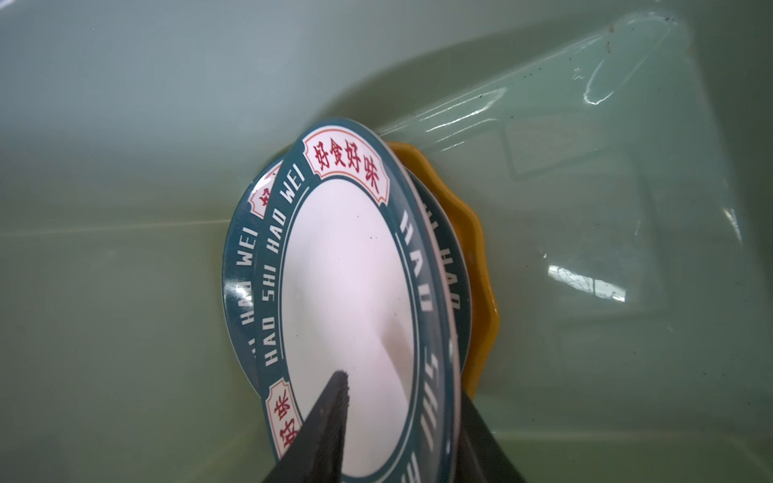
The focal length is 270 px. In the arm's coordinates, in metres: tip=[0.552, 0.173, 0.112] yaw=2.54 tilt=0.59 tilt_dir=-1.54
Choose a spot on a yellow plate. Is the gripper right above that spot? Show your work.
Yellow plate: at (483, 268)
Going straight down, the gripper lands at: (396, 372)
Error right in the picture ≈ 0.030 m
Error up in the picture ≈ 0.032 m
Picture right, in the arm's axes = (cos(yaw), sin(yaw)) = (cos(2.54), sin(2.54)) = (-0.824, 0.566)
Picture up, in the arm's axes = (-sin(yaw), cos(yaw)) = (-0.566, -0.824)
Move = error right · picture right + error up · picture up = 0.030 · (-0.824, 0.566) + 0.032 · (-0.566, -0.824) = (-0.043, -0.009) m
Goal = tip + move = (0.552, 0.173) + (-0.043, -0.009) = (0.509, 0.164) m
Distance to move = √((-0.043)² + (-0.009)²) = 0.044 m
Lined up (within 0.02 m)? 0.044 ≥ 0.02, so no
